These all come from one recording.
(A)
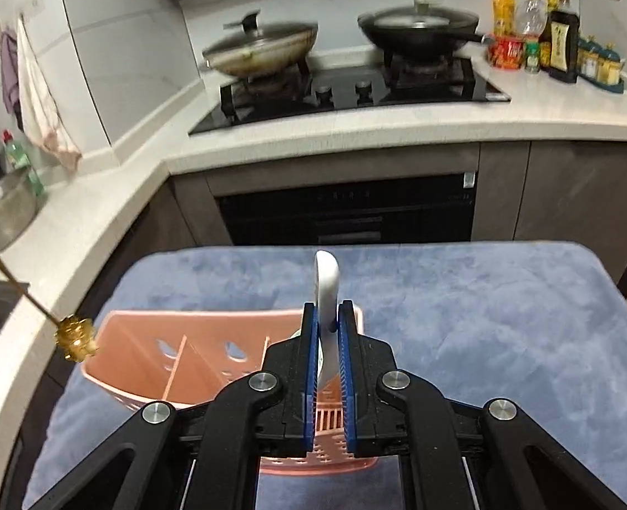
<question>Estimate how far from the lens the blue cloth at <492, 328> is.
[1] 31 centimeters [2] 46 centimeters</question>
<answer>[1] 31 centimeters</answer>
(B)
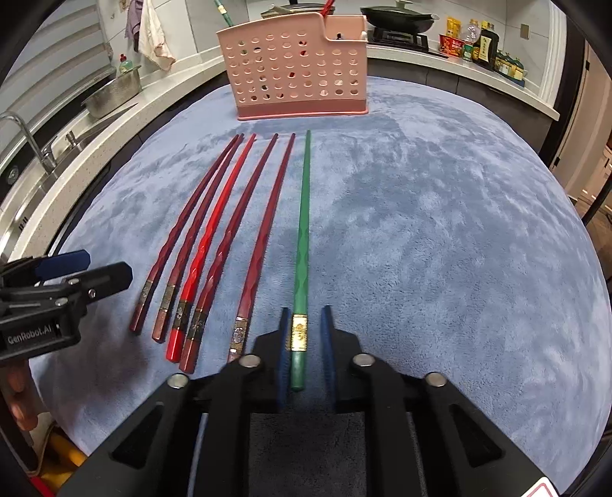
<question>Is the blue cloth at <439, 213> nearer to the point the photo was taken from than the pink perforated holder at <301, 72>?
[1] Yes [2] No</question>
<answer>[1] Yes</answer>
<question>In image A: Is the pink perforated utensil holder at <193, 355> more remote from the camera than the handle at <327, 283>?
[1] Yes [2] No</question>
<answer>[1] Yes</answer>
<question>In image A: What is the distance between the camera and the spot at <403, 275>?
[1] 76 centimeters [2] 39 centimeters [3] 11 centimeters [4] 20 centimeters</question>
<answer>[2] 39 centimeters</answer>
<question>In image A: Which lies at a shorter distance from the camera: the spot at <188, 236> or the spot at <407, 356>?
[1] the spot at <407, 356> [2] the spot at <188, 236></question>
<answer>[1] the spot at <407, 356></answer>
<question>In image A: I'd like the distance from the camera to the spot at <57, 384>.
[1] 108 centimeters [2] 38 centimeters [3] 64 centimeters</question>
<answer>[2] 38 centimeters</answer>
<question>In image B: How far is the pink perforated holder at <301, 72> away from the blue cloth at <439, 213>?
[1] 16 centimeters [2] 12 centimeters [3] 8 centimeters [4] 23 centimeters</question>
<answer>[4] 23 centimeters</answer>
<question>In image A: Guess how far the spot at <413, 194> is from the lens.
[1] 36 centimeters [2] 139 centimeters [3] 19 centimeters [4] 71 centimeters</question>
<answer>[4] 71 centimeters</answer>
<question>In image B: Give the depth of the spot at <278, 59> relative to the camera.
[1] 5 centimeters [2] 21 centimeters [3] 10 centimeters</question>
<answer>[2] 21 centimeters</answer>
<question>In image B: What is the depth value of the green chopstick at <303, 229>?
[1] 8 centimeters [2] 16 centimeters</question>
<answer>[2] 16 centimeters</answer>
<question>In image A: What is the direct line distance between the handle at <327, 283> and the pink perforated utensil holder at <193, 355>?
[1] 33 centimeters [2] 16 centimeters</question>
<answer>[2] 16 centimeters</answer>
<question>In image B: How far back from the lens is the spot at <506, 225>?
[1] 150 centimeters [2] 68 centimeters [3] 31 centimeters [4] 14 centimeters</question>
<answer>[4] 14 centimeters</answer>
